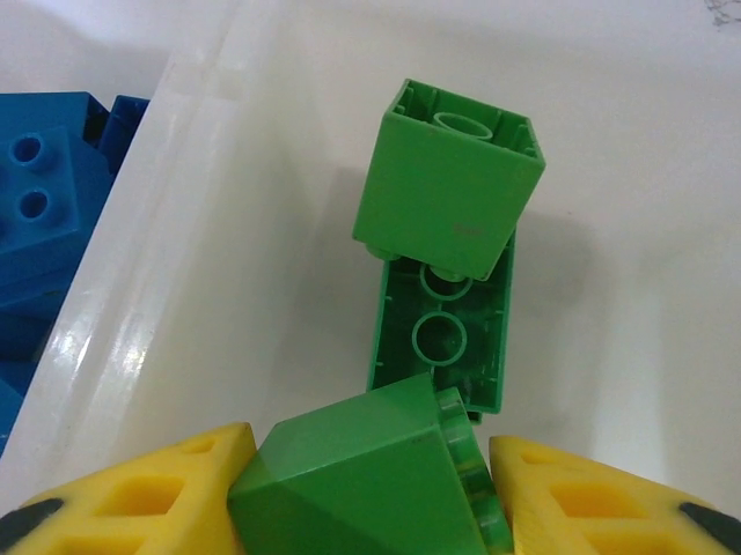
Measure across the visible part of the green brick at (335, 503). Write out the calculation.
Real size ≈ 4.2 cm
Edge pixels: (238, 535), (481, 457)
Apparent size = √((481 - 238)² + (535 - 457)²) = 255 px
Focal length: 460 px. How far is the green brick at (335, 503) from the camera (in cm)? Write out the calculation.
Distance = focal length × real size / apparent size = 460 × 4.2 / 255 = 7.6 cm
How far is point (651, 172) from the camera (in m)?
0.165
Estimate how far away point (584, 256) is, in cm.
15.7
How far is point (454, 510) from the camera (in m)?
0.071
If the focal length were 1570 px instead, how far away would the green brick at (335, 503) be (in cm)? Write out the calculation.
Distance = focal length × real size / apparent size = 1570 × 4.2 / 255 = 25.9 cm
